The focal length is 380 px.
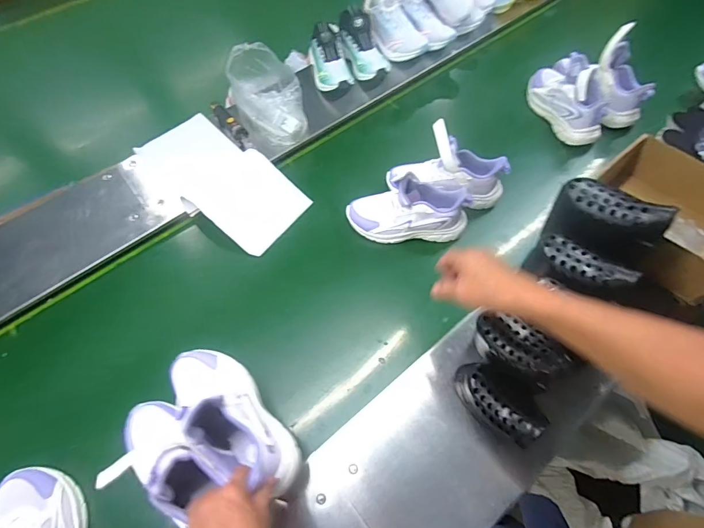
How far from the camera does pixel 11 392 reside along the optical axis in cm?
76.3

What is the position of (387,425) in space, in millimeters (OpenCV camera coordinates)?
(74, 341, 792)

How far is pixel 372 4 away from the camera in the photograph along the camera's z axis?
3.403ft

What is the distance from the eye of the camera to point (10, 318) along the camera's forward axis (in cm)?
73.2

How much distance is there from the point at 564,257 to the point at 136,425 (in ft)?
2.27

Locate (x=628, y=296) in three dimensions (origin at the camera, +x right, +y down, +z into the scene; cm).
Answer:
(52.1, 6.1, 70.9)

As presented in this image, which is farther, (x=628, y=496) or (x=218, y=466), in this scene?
(x=628, y=496)

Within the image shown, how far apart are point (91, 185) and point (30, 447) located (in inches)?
22.66

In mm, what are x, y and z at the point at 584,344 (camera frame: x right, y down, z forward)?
(235, 81, 380)

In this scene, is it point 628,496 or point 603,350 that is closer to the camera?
point 603,350

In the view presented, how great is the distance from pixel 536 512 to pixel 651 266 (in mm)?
477

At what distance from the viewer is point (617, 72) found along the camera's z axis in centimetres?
90.7

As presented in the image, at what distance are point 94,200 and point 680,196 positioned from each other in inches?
49.78

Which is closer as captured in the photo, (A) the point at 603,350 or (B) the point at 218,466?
(A) the point at 603,350

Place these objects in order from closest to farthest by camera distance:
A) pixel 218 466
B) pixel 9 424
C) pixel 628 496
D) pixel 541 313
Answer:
pixel 541 313, pixel 218 466, pixel 9 424, pixel 628 496

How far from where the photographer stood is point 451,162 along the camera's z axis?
0.74 metres

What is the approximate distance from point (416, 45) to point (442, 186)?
0.49 metres

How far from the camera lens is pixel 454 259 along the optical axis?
50.3cm

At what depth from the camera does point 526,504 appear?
1.633 feet

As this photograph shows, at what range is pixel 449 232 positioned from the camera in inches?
30.49

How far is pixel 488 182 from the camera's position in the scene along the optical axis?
77.3cm

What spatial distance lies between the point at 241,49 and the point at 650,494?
147.4 cm

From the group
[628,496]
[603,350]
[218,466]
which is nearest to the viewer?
[603,350]
